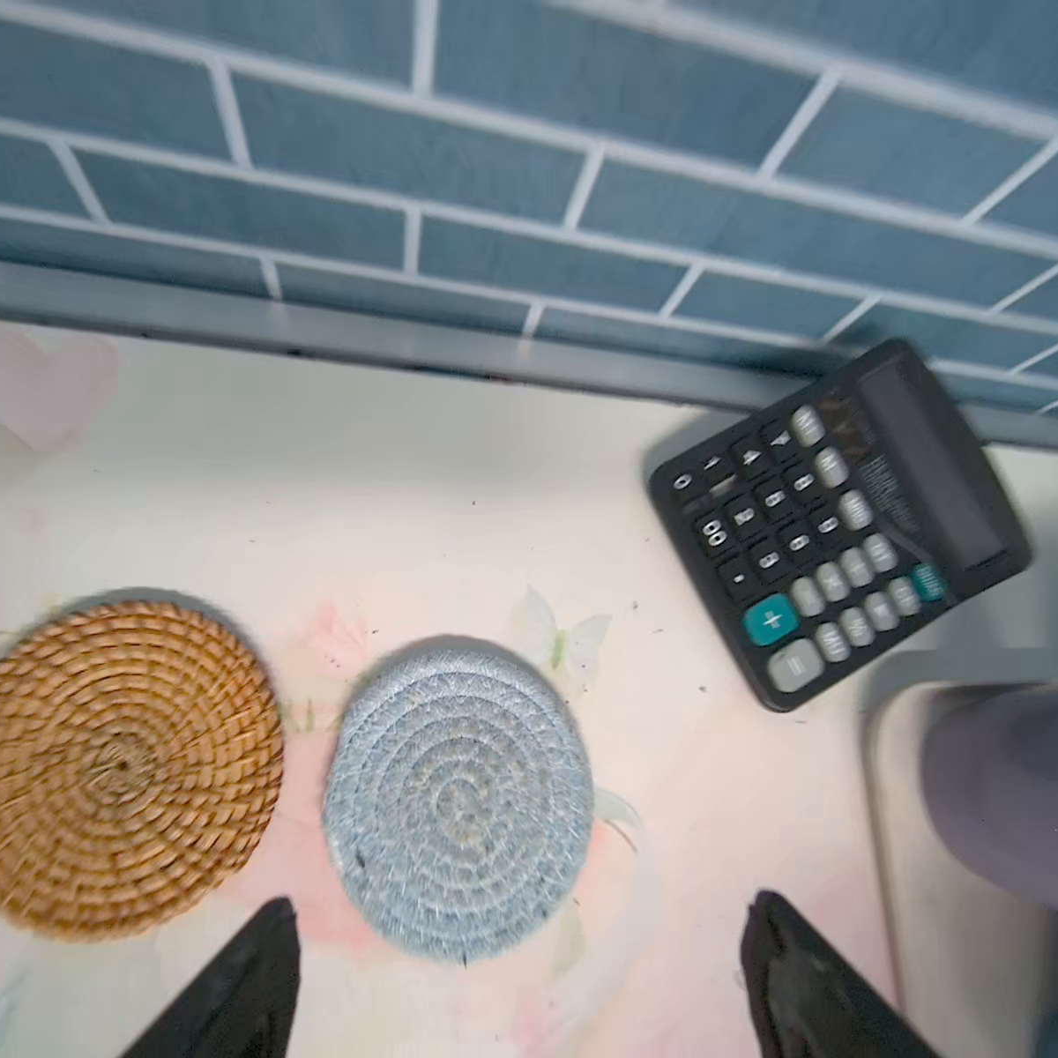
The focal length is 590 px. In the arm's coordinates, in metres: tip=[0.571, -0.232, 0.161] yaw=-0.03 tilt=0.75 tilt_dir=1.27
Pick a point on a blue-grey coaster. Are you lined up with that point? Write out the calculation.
Blue-grey coaster: pixel (460, 796)
Where the gripper would land if it went straight down: (424, 814)
Offset right in the picture: about 0.014 m
Offset up in the picture: about 0.005 m
Picture right, in the arm's axes = (cos(yaw), sin(yaw)) = (cos(-0.03), sin(-0.03)) = (1.000, -0.030)
Picture up, in the arm's axes = (-sin(yaw), cos(yaw)) = (0.030, 1.000)
Move = offset right * picture right + offset up * picture up = 0.014 * (1.000, -0.030) + 0.005 * (0.030, 1.000) = (0.014, 0.005) m
New position = tip + move = (0.571, -0.232) + (0.014, 0.005) = (0.585, -0.227) m
Distance to move = sqrt(0.014^2 + 0.005^2) = 0.015 m
Lined up (within 0.02 m)? 0.015 < 0.02, so yes
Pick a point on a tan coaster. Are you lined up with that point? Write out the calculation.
Tan coaster: pixel (112, 770)
Where the gripper would land if it went straight down: (424, 814)
Offset right in the picture: about -0.108 m
Offset up in the picture: about 0.017 m
Picture right, in the arm's axes = (cos(yaw), sin(yaw)) = (cos(-0.03), sin(-0.03)) = (1.000, -0.030)
Picture up, in the arm's axes = (-sin(yaw), cos(yaw)) = (0.030, 1.000)
Move = offset right * picture right + offset up * picture up = -0.108 * (1.000, -0.030) + 0.017 * (0.030, 1.000) = (-0.107, 0.020) m
New position = tip + move = (0.571, -0.232) + (-0.107, 0.020) = (0.464, -0.212) m
Distance to move = sqrt((-0.107)^2 + 0.020^2) = 0.109 m
Lined up (within 0.02 m)? 0.109 >= 0.02, so no
